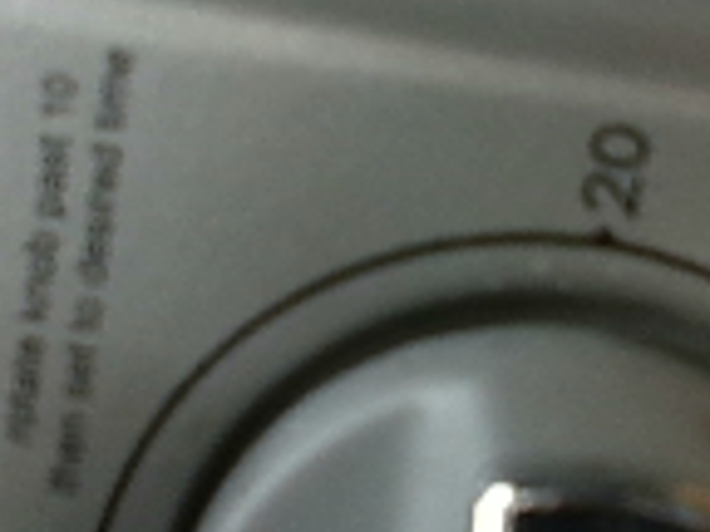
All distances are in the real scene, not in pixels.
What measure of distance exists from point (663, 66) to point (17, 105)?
0.098 feet

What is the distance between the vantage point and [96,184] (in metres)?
0.070

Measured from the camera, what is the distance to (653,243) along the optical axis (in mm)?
70

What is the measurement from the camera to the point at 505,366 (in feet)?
0.227

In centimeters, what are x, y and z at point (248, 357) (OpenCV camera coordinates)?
(-0.5, 0.4, 7.2)

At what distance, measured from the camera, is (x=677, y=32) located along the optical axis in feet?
0.222

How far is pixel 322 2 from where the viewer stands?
6.8 cm

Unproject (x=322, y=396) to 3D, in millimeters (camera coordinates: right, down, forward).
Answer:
(-2, 6, 71)

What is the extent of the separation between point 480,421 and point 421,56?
0.66 inches

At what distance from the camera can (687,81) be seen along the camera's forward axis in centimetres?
6.8

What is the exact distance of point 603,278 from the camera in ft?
0.230

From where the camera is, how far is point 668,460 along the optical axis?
0.219 feet

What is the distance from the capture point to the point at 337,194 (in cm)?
7.0

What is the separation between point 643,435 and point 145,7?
0.030m

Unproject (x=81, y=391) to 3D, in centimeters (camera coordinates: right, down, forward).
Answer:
(-1.3, 0.6, 7.3)

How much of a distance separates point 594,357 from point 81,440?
0.97 inches
